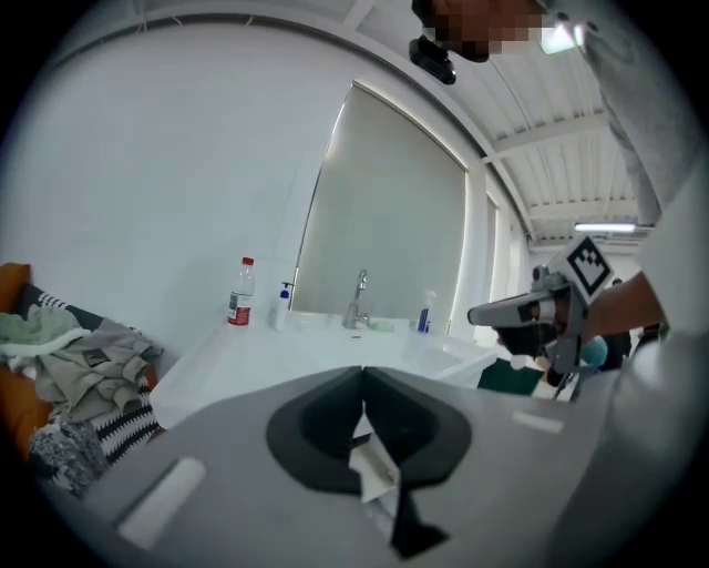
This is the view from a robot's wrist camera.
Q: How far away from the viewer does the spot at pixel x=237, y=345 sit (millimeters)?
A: 332 mm
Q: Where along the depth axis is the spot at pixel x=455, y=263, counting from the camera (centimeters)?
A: 154.5 cm
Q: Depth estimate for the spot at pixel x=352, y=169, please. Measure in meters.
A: 0.922 m
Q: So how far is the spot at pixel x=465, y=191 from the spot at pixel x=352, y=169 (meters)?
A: 1.515 m
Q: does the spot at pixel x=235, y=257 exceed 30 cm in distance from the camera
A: Yes
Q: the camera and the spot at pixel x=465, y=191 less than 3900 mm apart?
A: Yes
